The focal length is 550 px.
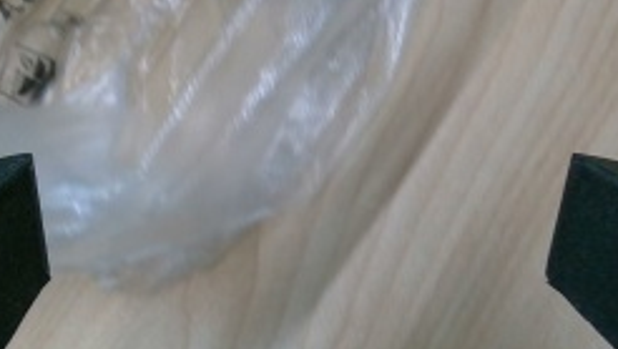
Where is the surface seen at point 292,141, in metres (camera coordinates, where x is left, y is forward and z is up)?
(0.006, 0.184, 0.011)

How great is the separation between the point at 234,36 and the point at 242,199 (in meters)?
0.07

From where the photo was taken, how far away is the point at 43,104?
0.745 ft

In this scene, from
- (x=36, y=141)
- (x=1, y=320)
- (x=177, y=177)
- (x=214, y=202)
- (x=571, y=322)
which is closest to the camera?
(x=1, y=320)

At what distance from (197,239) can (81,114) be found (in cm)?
8.7

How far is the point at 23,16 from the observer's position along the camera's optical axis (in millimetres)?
253

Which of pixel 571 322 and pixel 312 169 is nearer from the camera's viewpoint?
pixel 571 322

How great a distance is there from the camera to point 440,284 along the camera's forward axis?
0.511 feet

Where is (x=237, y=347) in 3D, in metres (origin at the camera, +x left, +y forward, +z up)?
(0.022, 0.167, -0.053)

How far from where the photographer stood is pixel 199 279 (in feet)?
0.59

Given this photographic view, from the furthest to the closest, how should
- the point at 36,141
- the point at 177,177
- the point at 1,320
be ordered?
the point at 36,141
the point at 177,177
the point at 1,320

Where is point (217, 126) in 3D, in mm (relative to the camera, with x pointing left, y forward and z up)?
(34, 195, 17)

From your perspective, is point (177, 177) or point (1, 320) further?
point (177, 177)

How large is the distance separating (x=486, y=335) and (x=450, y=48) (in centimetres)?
8.8

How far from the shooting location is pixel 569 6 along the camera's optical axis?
0.566ft

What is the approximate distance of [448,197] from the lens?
0.16m

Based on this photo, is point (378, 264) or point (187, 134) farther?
point (187, 134)

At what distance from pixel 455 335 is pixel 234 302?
0.07m

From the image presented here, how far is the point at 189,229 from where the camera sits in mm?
172

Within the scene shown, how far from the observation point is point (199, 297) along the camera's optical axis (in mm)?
176

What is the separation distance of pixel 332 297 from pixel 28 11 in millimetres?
206

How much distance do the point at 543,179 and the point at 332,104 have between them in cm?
6.8

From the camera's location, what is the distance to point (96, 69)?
22.5cm
